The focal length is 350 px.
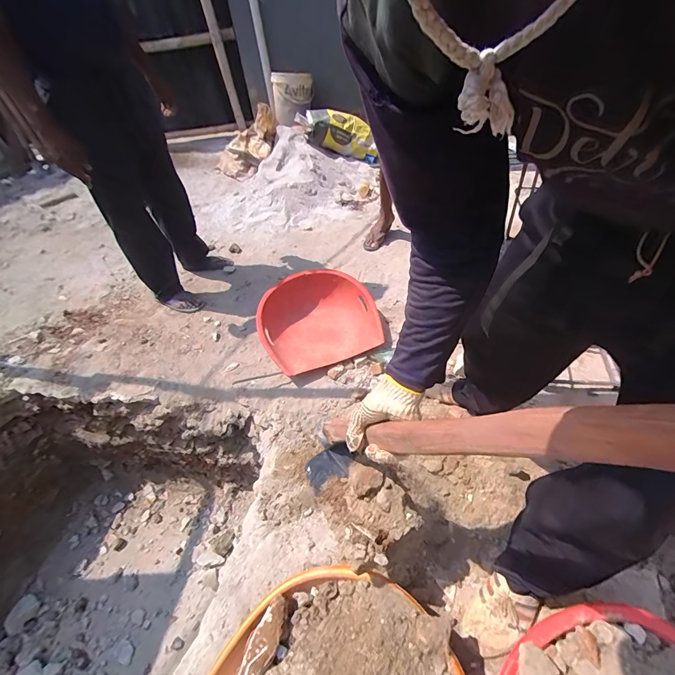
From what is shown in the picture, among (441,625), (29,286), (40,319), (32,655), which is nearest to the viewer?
(441,625)

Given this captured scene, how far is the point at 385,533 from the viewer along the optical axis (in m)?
0.630

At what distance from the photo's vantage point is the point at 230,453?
1.485 metres

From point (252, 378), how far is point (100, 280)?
1468mm

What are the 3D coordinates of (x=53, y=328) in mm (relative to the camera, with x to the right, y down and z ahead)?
(-1458, -48, 1819)

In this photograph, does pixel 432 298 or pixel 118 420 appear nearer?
pixel 432 298

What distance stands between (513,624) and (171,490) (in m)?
1.633

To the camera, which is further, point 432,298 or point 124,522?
point 124,522

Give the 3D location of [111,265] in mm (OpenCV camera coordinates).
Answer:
(-1438, -458, 2257)

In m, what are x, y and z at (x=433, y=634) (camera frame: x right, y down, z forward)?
(0.155, 0.478, 0.570)

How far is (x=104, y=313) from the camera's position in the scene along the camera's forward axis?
5.990ft

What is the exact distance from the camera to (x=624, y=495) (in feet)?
1.382

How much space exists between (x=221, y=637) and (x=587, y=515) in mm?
749

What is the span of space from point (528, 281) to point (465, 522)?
63.9cm

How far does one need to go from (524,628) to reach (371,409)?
1.879 feet

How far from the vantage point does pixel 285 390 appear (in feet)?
4.197

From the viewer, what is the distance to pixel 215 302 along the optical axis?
1.773m

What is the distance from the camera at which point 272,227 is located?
2.282 meters

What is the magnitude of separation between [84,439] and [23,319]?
2.788ft

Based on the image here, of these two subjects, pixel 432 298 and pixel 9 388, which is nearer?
pixel 432 298

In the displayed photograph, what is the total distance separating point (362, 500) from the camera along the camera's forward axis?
2.174 ft

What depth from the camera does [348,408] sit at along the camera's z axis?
1139 millimetres

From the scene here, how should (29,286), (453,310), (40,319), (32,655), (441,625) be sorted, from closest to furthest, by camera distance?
(453,310) → (441,625) → (32,655) → (40,319) → (29,286)
